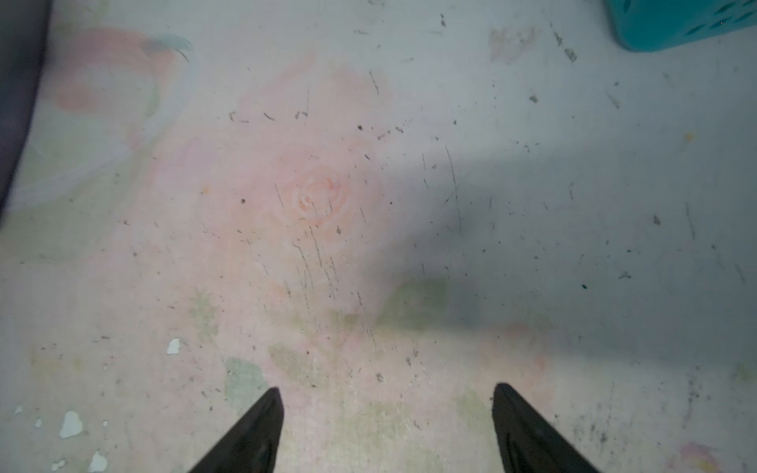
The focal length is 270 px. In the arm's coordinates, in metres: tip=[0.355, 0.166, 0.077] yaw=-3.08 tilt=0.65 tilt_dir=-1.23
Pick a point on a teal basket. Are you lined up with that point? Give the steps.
Teal basket: pixel (655, 25)
Where the gripper would land if lowered straight down: (404, 353)
Offset right in the picture ≈ 0.128 m
Offset up in the picture ≈ 0.156 m
Picture right, in the arm's axes = (cos(yaw), sin(yaw)) = (cos(-3.08), sin(-3.08)) = (-0.998, -0.062)
Picture up, in the arm's axes = (-sin(yaw), cos(yaw)) = (0.062, -0.998)
Move = offset right × picture right + offset up × picture up = 0.128 × (-0.998, -0.062) + 0.156 × (0.062, -0.998) = (-0.118, -0.164) m
Goal = tip + move = (0.355, 0.166) + (-0.118, -0.164) = (0.237, 0.002) m
Distance to move = √((-0.118)² + (-0.164)²) = 0.202 m
Lined up (within 0.02 m)? 0.202 ≥ 0.02, so no
